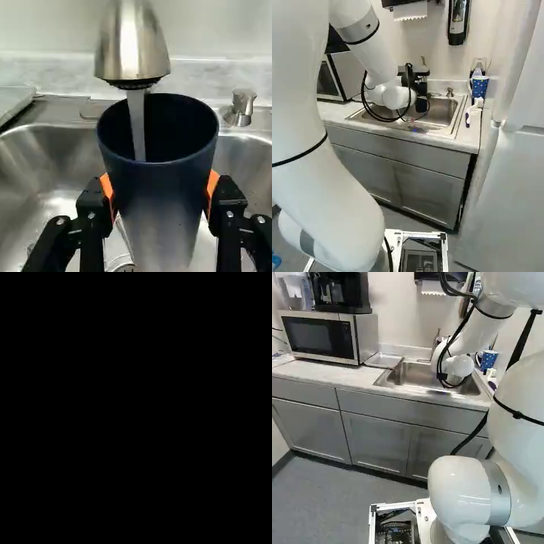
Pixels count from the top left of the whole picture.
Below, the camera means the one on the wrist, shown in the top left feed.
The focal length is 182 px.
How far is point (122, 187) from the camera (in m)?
0.108
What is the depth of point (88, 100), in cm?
42.7
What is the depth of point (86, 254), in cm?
9.9
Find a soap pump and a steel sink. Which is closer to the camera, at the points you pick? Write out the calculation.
Soap pump: pixel (241, 108), depth ≈ 33.1 cm
Steel sink: pixel (53, 167), depth ≈ 40.7 cm
Comparison: 33.1 < 40.7
Answer: soap pump
